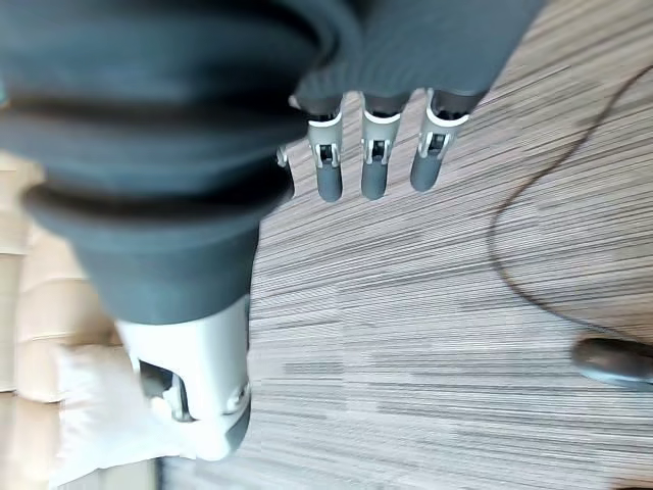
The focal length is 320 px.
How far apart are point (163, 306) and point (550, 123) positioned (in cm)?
73.8

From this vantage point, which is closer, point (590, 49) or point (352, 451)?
point (590, 49)

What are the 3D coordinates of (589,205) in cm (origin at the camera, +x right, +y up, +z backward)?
(46.3, 9.5, -53.4)

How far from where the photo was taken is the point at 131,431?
984 mm

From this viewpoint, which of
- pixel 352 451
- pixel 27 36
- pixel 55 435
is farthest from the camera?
pixel 55 435

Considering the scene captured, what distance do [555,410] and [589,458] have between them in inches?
3.05

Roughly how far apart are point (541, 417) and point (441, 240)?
0.36 m

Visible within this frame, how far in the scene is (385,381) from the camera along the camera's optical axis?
0.72 metres

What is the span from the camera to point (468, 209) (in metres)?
0.65

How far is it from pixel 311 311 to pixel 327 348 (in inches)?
4.16

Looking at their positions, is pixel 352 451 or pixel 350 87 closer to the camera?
pixel 350 87

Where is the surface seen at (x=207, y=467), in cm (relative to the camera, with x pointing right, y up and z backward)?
(-33.5, -65.8, -103.6)

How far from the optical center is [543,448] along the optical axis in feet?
1.77

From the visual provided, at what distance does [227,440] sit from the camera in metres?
0.12

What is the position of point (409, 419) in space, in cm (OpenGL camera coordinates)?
(20.7, -33.2, -68.3)

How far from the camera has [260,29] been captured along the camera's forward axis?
43mm

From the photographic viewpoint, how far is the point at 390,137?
0.495ft

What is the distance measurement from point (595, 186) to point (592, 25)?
0.954ft

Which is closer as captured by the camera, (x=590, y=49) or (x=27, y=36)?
(x=27, y=36)

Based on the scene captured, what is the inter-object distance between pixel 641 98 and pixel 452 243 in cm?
36.6

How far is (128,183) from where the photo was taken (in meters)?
0.04

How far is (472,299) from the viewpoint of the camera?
2.071 feet

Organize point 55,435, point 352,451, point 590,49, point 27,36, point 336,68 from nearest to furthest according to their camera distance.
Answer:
1. point 27,36
2. point 336,68
3. point 590,49
4. point 352,451
5. point 55,435
